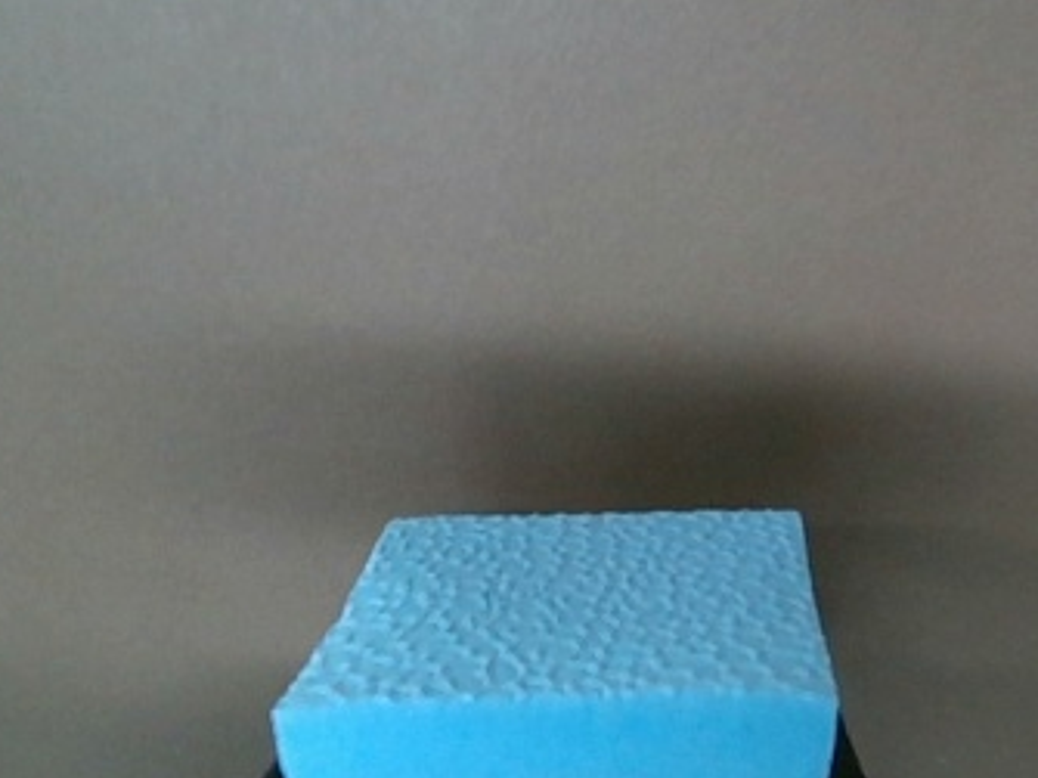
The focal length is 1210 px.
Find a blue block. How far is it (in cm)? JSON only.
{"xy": [556, 742], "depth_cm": 12.5}
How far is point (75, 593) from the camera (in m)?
0.18
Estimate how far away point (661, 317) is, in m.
0.19
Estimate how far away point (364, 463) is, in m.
0.18
